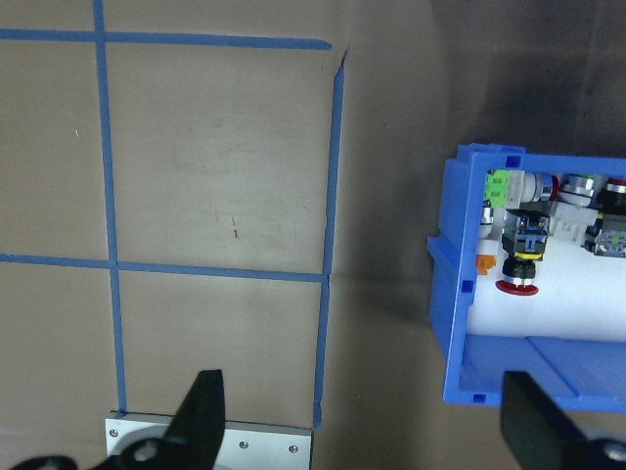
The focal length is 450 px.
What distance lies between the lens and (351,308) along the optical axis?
505 mm

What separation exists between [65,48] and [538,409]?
1.706 ft

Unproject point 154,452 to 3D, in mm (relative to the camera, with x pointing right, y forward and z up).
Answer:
(-36, 100, -48)

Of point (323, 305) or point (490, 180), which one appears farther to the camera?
point (323, 305)

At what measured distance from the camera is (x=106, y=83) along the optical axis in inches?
18.29

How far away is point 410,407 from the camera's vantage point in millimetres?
528

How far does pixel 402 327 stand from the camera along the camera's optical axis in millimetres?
506

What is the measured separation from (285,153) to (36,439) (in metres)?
0.486

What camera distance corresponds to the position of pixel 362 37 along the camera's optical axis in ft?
1.435

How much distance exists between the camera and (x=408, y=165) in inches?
18.25

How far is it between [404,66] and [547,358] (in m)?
0.314

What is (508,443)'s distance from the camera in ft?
0.446

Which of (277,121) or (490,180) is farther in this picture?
(277,121)

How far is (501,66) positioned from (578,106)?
0.280 ft

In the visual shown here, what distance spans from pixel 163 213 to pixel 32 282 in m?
0.183

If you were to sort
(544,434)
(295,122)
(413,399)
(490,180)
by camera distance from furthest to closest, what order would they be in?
(413,399) → (295,122) → (490,180) → (544,434)

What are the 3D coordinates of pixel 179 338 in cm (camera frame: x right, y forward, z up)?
(-16.1, 52.8, -12.0)

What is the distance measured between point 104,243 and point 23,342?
6.69 inches

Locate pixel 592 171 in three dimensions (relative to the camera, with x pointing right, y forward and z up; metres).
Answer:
(0.202, 0.332, 0.047)

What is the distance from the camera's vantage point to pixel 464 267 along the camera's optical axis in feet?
1.140

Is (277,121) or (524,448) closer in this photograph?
(524,448)

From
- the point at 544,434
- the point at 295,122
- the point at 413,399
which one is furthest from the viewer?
the point at 413,399

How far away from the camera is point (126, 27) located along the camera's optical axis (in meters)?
0.450
